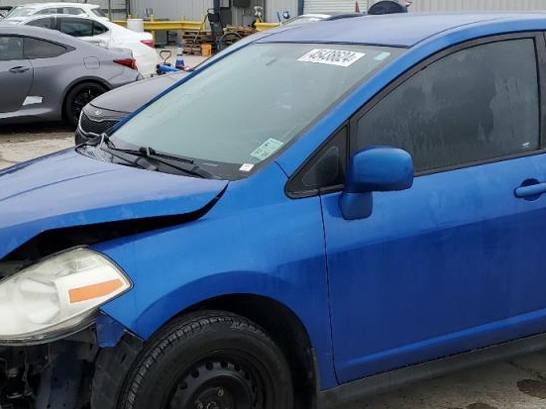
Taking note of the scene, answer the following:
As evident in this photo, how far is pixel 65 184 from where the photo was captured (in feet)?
12.9

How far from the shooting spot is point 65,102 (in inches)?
535

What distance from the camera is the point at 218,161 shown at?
13.2ft

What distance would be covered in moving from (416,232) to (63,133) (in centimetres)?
1056

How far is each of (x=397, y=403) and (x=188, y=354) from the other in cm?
157

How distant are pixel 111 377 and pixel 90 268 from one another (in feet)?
1.27

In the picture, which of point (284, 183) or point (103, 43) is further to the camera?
point (103, 43)

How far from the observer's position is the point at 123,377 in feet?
11.2

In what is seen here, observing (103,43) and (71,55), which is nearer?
(71,55)

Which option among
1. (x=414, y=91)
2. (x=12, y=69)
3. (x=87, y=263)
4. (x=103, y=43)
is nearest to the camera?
(x=87, y=263)

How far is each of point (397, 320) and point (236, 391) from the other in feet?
2.51

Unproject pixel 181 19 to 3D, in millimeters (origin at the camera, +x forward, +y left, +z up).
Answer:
(37117, 3383, 6837)

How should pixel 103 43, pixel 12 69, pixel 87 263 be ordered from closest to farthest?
pixel 87 263 → pixel 12 69 → pixel 103 43

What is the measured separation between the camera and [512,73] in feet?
14.6

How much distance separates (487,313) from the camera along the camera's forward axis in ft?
14.0

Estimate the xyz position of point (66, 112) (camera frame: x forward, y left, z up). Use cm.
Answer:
(1363, 283, 126)

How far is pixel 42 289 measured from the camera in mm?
3459

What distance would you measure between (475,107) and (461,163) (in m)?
0.28

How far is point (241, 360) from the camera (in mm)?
3641

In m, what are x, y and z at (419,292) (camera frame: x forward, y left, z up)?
(4.04, -0.60, -0.36)

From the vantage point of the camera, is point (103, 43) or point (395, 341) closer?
point (395, 341)

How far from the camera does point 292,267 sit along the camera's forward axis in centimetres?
370

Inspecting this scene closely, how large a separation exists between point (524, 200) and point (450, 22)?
87 cm
